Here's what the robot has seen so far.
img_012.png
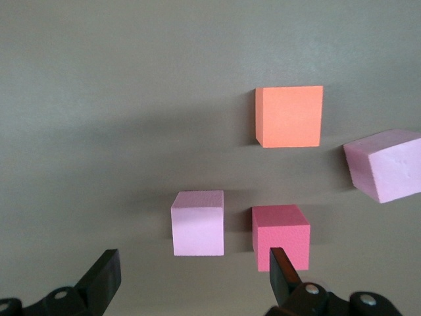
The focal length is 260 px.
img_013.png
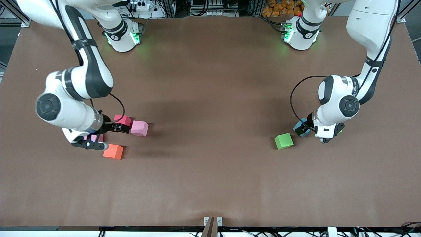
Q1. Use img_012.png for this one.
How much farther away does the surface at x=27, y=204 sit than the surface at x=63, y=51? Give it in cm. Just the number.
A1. 5.3

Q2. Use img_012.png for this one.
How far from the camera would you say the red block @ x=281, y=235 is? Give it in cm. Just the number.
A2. 29.3

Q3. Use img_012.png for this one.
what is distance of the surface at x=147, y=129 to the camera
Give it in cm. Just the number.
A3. 33.0

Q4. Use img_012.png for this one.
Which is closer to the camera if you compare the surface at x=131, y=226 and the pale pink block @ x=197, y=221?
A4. pale pink block @ x=197, y=221

